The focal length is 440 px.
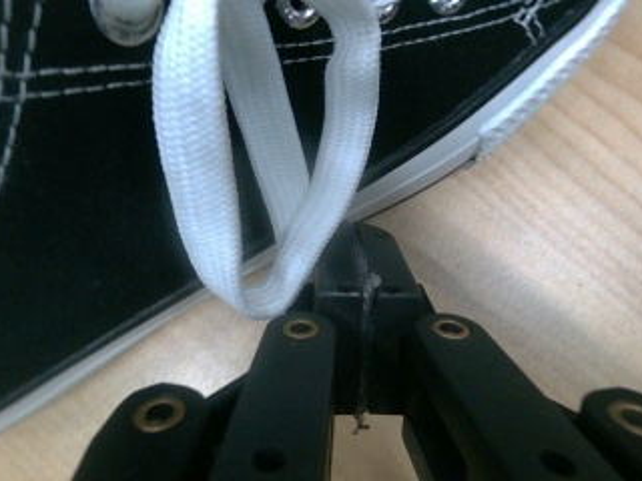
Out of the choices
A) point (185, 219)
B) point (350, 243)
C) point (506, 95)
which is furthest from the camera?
point (506, 95)

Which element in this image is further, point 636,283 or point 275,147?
point 636,283

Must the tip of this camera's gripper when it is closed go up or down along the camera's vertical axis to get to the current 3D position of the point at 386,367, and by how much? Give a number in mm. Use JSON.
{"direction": "down", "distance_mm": 17}

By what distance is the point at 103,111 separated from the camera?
8.5 centimetres

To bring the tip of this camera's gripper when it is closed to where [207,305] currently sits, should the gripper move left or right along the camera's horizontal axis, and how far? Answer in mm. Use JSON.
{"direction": "left", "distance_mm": 37}

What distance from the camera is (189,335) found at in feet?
0.396

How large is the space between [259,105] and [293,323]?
0.134 feet

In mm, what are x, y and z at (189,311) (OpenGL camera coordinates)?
(-37, -20, -122)

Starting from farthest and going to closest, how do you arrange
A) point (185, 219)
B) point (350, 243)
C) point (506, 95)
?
1. point (506, 95)
2. point (350, 243)
3. point (185, 219)

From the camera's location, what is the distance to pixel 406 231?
128mm

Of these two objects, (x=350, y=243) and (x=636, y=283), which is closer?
(x=350, y=243)

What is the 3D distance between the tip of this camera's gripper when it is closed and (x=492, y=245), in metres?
0.047

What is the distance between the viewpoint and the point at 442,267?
126mm

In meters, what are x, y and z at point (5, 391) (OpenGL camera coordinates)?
(-0.082, -0.039, -0.109)

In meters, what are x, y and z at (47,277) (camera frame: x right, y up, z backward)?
(-0.065, -0.009, -0.100)

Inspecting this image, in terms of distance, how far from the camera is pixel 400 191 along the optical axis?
114 mm

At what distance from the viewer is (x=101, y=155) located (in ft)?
0.296

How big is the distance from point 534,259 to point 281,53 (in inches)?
3.64

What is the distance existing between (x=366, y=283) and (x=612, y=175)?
0.099 meters

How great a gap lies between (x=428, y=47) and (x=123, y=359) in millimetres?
115

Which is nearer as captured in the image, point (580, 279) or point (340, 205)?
point (340, 205)

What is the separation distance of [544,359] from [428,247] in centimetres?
4.5

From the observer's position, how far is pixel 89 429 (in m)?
0.115

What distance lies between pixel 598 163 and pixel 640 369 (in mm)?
60

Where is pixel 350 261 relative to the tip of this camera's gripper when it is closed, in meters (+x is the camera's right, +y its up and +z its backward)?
(0.001, 0.002, 0.025)

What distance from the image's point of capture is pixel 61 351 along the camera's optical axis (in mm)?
110

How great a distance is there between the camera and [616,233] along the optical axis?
0.425ft
